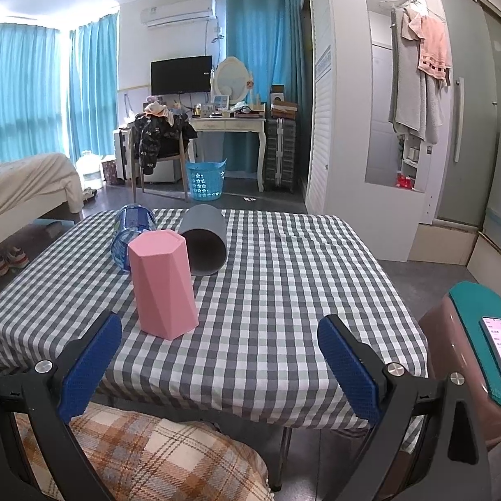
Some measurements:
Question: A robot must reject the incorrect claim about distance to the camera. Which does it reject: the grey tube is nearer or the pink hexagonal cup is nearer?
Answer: the grey tube is nearer

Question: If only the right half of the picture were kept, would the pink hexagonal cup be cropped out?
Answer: yes

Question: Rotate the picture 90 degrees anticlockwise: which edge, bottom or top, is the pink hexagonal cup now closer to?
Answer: bottom

